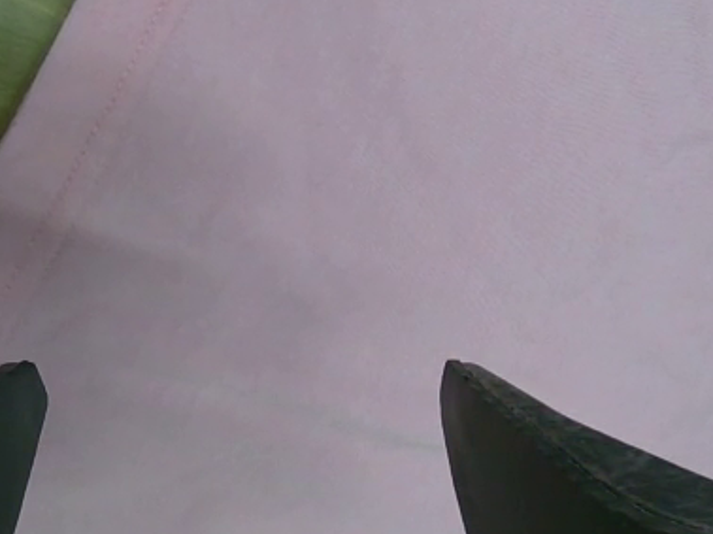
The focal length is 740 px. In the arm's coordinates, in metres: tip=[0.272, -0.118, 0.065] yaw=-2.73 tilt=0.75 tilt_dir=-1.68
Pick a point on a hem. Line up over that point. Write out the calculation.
Hem: pixel (99, 146)
Going straight down, the gripper lands at: (161, 312)
Offset right in the picture ≈ -0.013 m
Offset up in the picture ≈ 0.044 m
Picture right, in the arm's axes = (cos(yaw), sin(yaw)) = (cos(-2.73), sin(-2.73)) = (-0.916, -0.400)
Picture up, in the arm's axes = (-sin(yaw), cos(yaw)) = (0.400, -0.916)
Move = offset right × picture right + offset up × picture up = -0.013 × (-0.916, -0.400) + 0.044 × (0.400, -0.916) = (0.030, -0.035) m
New position = tip + move = (0.272, -0.118) + (0.030, -0.035) = (0.302, -0.153) m
Distance to move = √(0.030² + (-0.035)²) = 0.046 m
Already lined up (within 0.02 m)? 0.046 ≥ 0.02, so no
